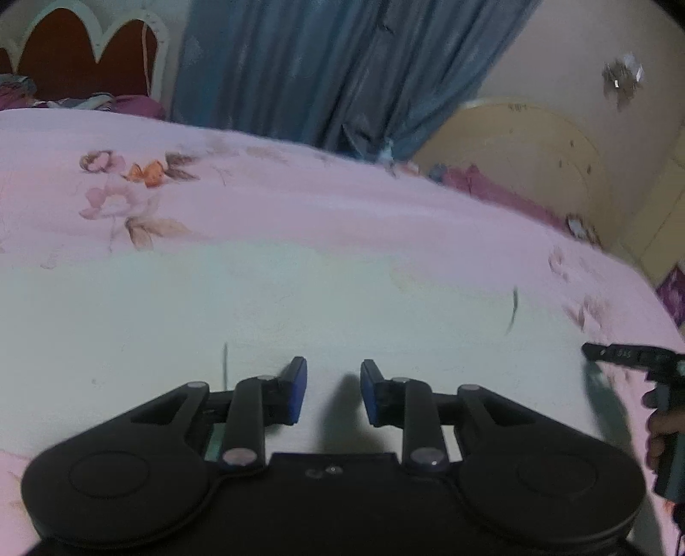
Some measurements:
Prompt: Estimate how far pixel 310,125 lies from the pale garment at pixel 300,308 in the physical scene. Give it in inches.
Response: 52 inches.

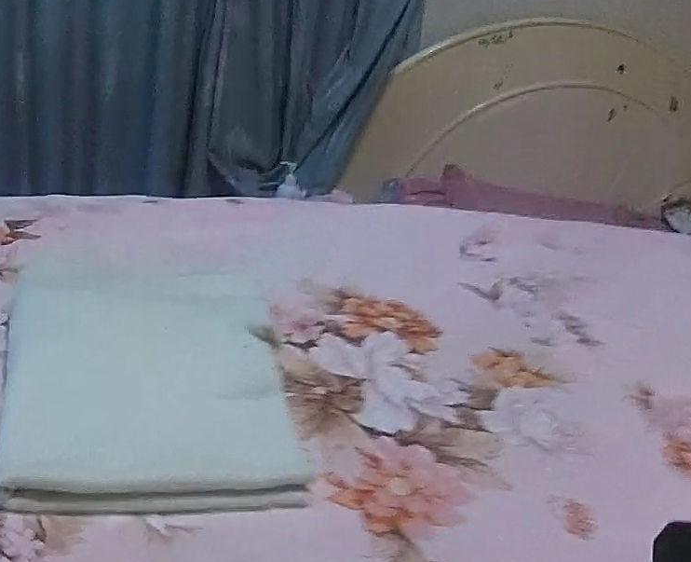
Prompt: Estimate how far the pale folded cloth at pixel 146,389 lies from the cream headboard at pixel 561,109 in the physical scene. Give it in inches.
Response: 79 inches.

